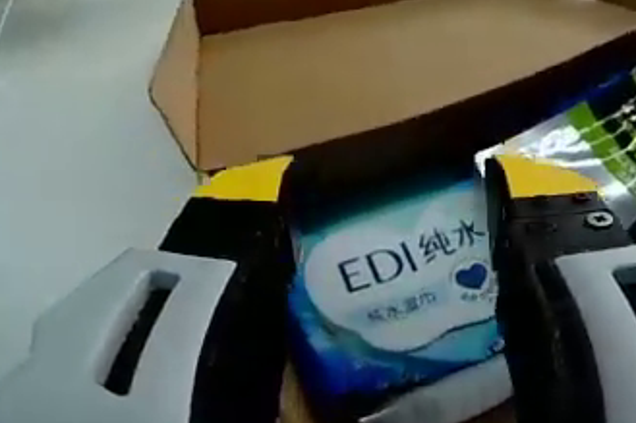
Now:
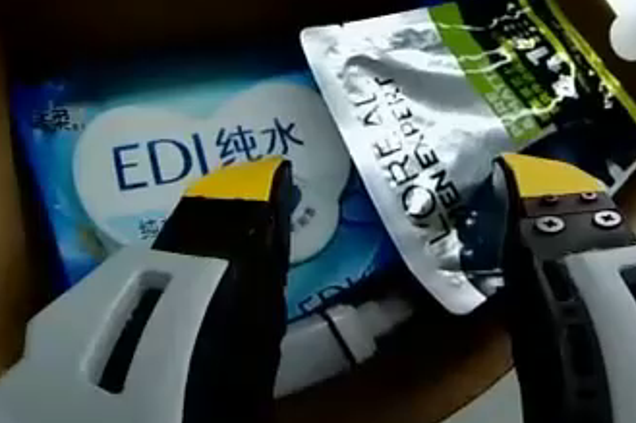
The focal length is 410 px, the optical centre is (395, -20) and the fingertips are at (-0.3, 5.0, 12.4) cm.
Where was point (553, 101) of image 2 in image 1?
out of view
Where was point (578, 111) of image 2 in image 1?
out of view
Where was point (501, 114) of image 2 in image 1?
[627, 184]
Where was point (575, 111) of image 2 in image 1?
out of view
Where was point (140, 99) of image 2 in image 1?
[349, 223]
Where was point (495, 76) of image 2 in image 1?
[624, 156]
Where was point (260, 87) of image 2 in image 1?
[442, 197]
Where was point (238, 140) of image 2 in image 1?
[436, 240]
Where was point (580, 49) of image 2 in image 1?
out of view
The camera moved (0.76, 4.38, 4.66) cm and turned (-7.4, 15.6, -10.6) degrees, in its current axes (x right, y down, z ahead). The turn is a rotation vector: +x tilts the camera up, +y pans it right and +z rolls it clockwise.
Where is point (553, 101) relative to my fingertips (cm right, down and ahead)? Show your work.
In image 1: out of view, so can't triangulate
Depth ≈ 17.6 cm
Right of the camera ≈ 7.4 cm
Down from the camera ≈ 5.7 cm
From the fingertips = (right, down, depth) - fingertips = (7.4, 5.7, 17.6) - (-0.3, 5.0, 12.4) = (7.7, 0.7, 5.2) cm
Between the fingers? no
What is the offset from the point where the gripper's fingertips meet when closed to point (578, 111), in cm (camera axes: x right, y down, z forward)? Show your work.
In image 1: out of view, so can't triangulate
Depth ≈ 17.7 cm
Right of the camera ≈ 8.9 cm
Down from the camera ≈ 6.3 cm
From the fingertips = (right, down, depth) - fingertips = (8.9, 6.3, 17.7) - (-0.3, 5.0, 12.4) = (9.2, 1.3, 5.3) cm
Between the fingers? no
